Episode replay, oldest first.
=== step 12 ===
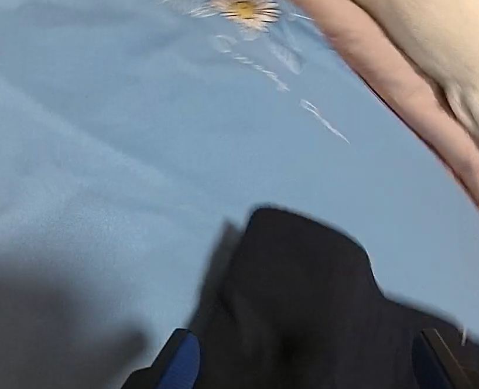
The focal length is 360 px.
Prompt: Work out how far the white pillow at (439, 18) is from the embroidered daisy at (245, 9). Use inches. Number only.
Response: 8.6

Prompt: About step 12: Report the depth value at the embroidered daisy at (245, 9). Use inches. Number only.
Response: 12.8

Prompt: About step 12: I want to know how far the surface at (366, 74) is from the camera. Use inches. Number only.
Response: 15.4

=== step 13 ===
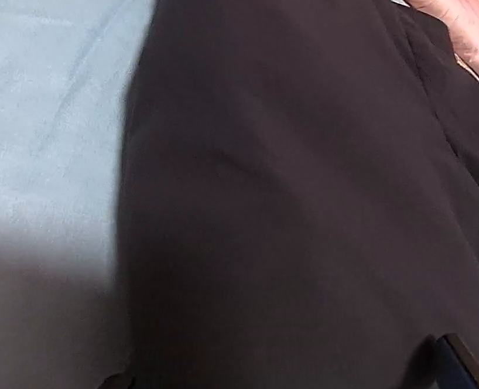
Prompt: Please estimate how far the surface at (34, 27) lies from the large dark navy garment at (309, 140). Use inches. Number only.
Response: 5.4

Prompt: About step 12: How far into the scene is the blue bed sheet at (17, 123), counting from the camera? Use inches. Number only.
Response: 6.4

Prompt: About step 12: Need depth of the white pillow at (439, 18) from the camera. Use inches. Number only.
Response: 13.2

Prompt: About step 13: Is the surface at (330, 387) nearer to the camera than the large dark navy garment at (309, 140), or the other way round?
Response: surface at (330, 387)

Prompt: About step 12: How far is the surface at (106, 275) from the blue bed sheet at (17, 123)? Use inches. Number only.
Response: 3.7

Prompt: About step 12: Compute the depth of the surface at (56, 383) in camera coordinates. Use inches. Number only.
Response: 4.7

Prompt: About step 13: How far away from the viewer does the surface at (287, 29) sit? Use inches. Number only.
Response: 4.7

